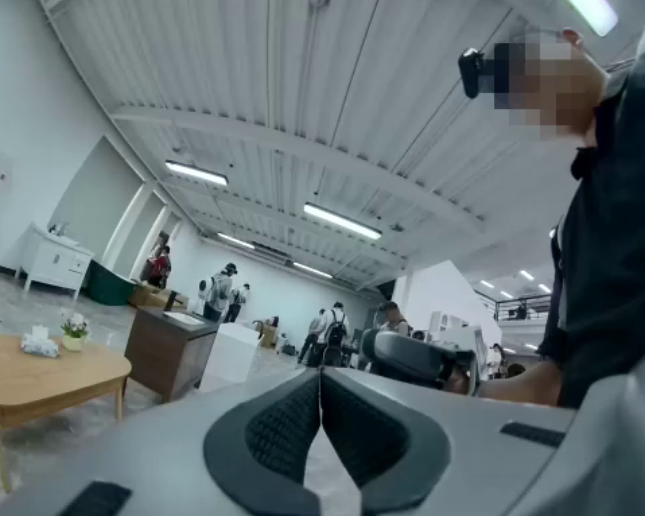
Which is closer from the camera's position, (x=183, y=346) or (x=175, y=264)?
(x=183, y=346)

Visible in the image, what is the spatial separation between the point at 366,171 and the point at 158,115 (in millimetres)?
2816

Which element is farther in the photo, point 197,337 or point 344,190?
point 344,190

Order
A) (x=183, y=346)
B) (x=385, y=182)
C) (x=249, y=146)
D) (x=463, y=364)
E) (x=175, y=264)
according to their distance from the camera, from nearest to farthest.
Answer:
(x=463, y=364) → (x=183, y=346) → (x=385, y=182) → (x=249, y=146) → (x=175, y=264)

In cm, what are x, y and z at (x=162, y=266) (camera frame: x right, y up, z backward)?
(-404.9, -15.1, -436.1)

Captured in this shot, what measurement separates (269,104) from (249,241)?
410.3cm

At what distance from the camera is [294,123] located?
1.964m

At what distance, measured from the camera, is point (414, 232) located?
3.158 meters

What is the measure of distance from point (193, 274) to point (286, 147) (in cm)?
487.1

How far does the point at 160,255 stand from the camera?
4448mm

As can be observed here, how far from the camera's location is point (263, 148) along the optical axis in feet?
8.065

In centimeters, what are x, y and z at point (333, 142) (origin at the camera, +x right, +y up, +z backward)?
(11.9, 126.6, -207.8)

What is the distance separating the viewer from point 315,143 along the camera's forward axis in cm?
212.7

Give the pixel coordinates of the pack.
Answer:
(37, 342)

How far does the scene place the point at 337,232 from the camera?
407.7 centimetres

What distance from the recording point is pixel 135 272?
3.905 metres

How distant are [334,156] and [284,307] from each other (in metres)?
4.505

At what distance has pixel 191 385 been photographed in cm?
149.4
